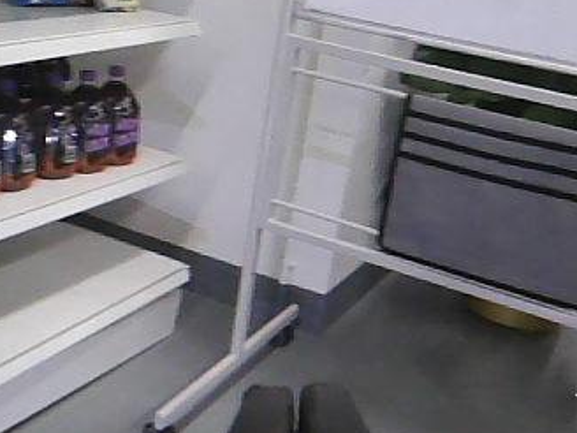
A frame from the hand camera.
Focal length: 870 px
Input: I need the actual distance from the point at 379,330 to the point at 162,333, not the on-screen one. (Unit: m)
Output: They're about 0.50 m apart.
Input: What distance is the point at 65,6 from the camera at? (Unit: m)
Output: Maybe 1.80 m.
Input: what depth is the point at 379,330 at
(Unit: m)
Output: Approximately 2.01 m.
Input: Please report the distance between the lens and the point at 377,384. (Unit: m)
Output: That's 1.79 m.
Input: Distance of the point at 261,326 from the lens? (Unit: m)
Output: 2.12 m from the camera.
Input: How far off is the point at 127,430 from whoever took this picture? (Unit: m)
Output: I'd estimate 1.70 m.
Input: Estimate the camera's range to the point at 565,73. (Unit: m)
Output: Approximately 1.39 m.
